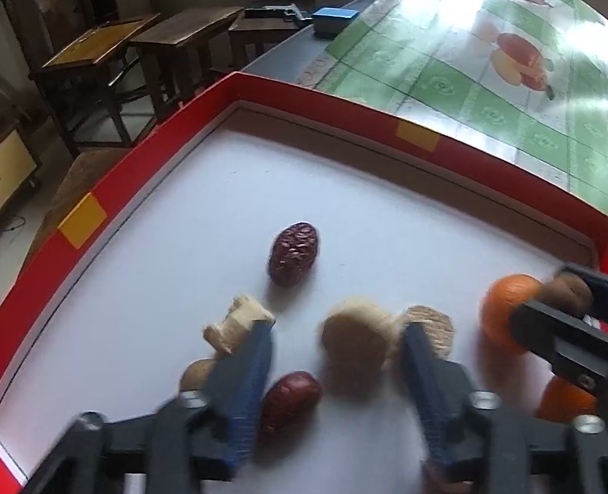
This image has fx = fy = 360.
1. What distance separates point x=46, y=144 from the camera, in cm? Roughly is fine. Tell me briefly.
Point x=46, y=144 lies at roughly 141 cm from the camera.
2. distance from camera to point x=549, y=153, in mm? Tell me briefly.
Seen from the camera, point x=549, y=153 lies at a depth of 233 mm.
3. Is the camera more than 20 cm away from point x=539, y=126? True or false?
True.
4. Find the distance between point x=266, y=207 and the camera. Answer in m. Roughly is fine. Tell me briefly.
Looking through the camera, point x=266, y=207 is about 0.19 m away.
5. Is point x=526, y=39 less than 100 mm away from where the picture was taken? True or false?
False.
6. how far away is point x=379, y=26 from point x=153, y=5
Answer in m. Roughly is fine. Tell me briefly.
distance from point x=153, y=5 to point x=379, y=26 is roughly 1.82 m
